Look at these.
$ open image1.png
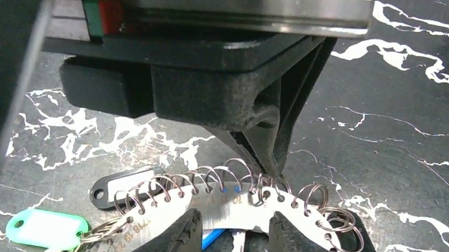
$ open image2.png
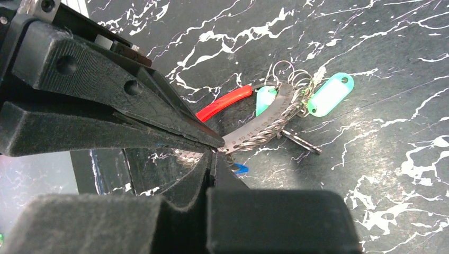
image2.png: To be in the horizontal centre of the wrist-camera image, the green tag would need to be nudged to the left.
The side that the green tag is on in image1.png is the left.
